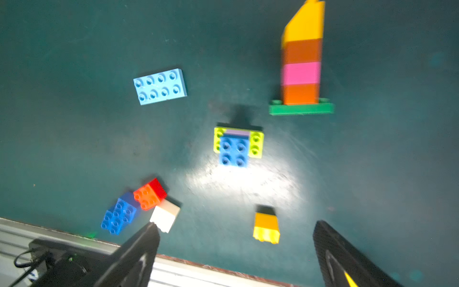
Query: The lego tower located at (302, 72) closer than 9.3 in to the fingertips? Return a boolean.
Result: true
